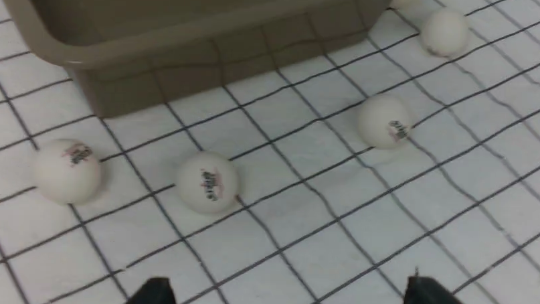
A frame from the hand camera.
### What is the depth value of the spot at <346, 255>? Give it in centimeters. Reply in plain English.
That's 38.9 centimeters.

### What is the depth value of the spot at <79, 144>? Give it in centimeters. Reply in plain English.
That's 37.4 centimeters.

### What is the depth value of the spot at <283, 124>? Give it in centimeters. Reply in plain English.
That's 45.5 centimeters.

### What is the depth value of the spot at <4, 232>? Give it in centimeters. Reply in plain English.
That's 36.9 centimeters.

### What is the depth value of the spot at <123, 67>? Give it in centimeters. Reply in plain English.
That's 38.0 centimeters.

